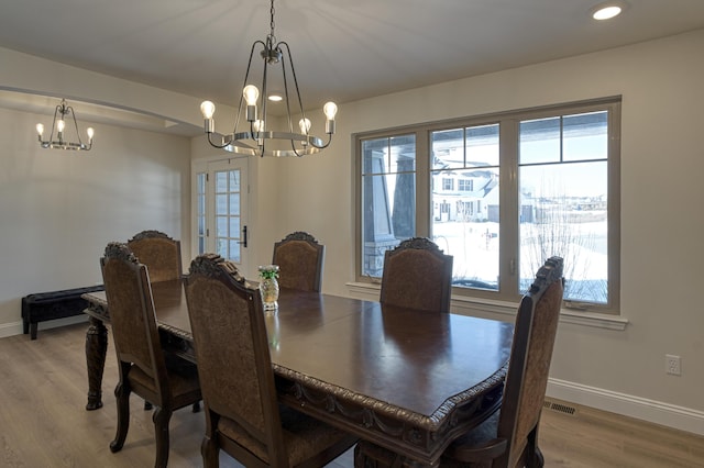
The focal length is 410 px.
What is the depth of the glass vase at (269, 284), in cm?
241.8
